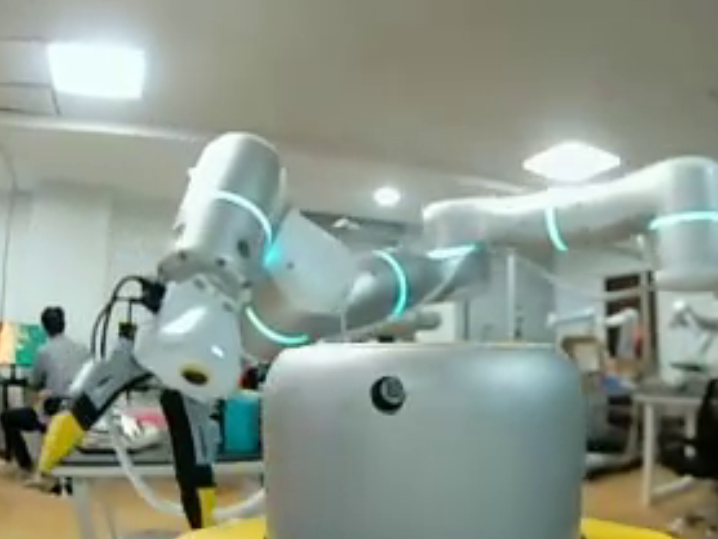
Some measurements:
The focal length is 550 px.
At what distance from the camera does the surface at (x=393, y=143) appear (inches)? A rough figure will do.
About 159 in.

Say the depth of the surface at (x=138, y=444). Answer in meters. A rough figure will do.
1.45 m from the camera.

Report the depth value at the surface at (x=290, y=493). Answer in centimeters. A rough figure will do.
About 7 cm.

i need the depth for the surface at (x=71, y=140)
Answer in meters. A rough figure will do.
Close to 3.68 m.

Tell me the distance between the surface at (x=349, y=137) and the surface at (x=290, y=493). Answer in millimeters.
It's about 4077 mm.

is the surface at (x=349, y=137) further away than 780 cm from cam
no

